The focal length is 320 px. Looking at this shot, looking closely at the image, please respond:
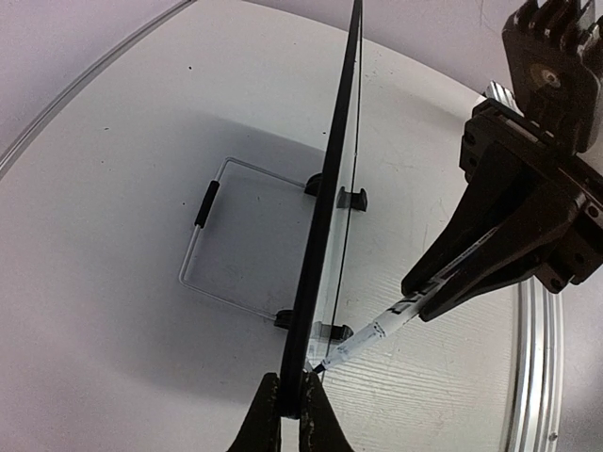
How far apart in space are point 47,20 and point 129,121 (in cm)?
22.1

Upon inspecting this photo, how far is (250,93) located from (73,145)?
260 mm

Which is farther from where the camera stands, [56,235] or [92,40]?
[92,40]

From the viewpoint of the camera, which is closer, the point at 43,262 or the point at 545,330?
the point at 43,262

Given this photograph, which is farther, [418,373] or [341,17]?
[341,17]

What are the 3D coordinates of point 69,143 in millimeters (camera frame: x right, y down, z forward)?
(-294, -101, 343)

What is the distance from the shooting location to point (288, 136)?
0.413m

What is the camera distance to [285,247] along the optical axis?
1.094 ft

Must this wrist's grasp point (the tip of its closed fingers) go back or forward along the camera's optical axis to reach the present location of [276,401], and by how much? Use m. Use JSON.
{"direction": "back", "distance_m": 0.018}

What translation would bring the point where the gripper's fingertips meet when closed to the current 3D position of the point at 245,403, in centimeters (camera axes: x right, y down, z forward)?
(-4.3, 11.0, 15.6)

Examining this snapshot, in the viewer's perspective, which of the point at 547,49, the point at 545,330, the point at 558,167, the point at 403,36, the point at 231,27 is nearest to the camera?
the point at 547,49

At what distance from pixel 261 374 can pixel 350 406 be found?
0.293ft

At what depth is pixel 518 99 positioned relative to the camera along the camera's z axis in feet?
0.320

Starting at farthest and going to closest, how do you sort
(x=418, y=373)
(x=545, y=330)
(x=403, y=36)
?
(x=403, y=36) > (x=545, y=330) > (x=418, y=373)

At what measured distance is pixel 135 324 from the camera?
26.3 cm

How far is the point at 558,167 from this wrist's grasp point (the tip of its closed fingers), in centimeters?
14.6

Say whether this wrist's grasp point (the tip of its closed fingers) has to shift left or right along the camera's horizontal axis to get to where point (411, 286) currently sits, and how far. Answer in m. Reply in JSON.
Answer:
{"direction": "right", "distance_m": 0.052}

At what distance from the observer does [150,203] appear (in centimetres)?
32.6

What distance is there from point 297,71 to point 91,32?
367mm

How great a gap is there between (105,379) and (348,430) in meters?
0.228

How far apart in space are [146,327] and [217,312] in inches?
2.73

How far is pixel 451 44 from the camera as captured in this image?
57.2 cm

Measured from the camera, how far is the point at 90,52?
0.430 meters

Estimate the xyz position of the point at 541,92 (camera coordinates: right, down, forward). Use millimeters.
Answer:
(87, -45, 83)

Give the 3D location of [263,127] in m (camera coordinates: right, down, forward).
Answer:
(-0.040, -0.123, 0.412)

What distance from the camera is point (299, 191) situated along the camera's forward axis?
372mm

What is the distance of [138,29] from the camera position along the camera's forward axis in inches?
20.14
